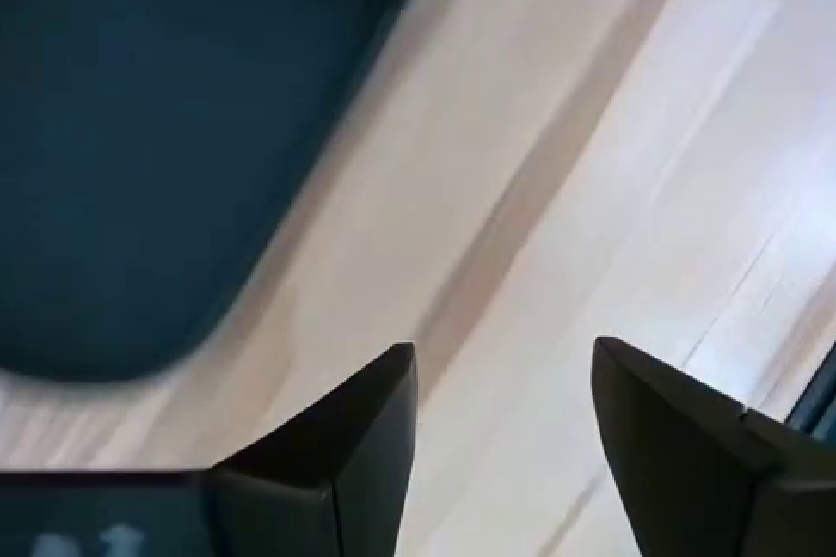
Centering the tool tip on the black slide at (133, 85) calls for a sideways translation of 9.3 centimetres to the left.
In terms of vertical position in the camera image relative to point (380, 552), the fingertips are further up.
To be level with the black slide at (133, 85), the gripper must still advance 5.1 centimetres.
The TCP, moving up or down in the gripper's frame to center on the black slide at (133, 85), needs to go 5.2 centimetres up.
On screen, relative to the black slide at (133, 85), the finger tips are lower.
